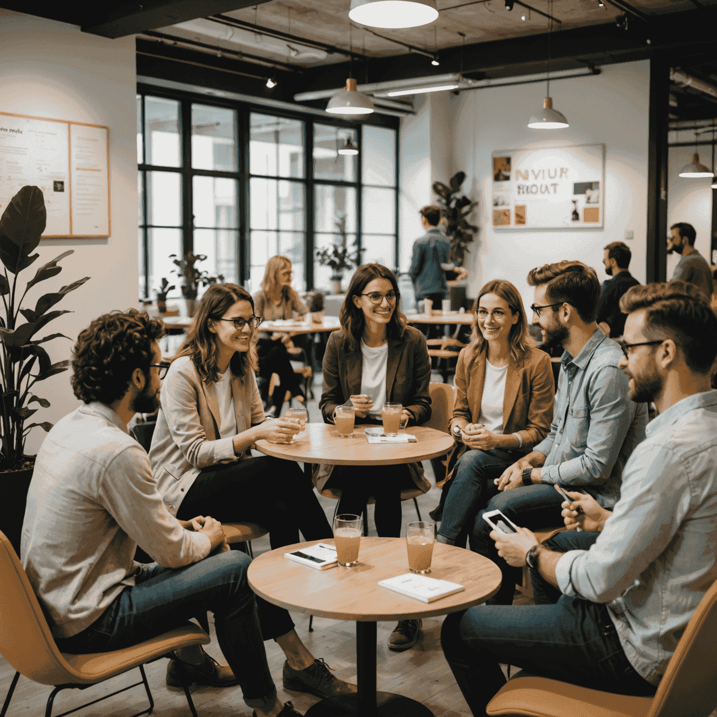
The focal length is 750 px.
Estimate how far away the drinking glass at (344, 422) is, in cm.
289.5
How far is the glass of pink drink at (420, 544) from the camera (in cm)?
181.3
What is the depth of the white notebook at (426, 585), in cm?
171.0
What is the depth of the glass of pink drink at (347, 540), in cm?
185.8
